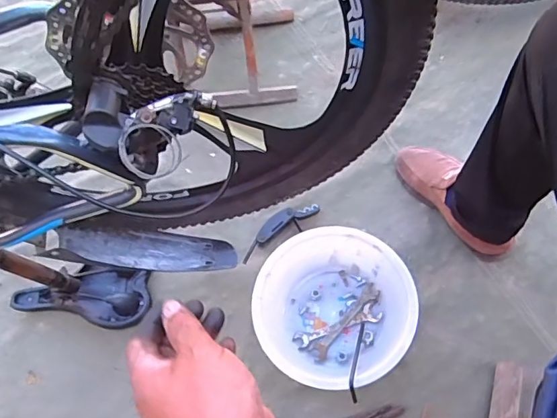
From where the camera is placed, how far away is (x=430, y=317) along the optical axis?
0.831 m

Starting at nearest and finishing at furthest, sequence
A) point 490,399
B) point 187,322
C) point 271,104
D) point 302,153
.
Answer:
point 187,322, point 302,153, point 490,399, point 271,104

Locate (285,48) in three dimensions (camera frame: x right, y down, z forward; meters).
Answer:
(0.016, -0.370, 1.145)

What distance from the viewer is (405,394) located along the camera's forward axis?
778mm

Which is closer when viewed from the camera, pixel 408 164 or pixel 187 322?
pixel 187 322

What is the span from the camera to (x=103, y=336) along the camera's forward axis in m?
0.859

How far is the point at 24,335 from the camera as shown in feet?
2.878

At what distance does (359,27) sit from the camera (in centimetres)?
43.7

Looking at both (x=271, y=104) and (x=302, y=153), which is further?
(x=271, y=104)

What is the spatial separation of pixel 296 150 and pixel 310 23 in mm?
678

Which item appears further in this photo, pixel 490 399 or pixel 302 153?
pixel 490 399

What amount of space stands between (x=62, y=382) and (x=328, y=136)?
2.049 ft

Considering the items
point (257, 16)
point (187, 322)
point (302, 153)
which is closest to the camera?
point (187, 322)

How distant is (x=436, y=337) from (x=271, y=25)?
2.506ft

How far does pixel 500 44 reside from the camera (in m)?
1.031

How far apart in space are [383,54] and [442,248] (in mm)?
512

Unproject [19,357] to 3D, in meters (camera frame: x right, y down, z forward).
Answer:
(-0.451, 0.259, 0.862)

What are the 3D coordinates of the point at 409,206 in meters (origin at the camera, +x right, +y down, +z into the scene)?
(0.250, -0.004, 0.946)

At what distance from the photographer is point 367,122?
0.539 m

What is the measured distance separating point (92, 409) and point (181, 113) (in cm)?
62.5

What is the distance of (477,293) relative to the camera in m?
0.829

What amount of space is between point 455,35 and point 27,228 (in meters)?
0.912

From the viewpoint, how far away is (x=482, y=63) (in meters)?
1.034
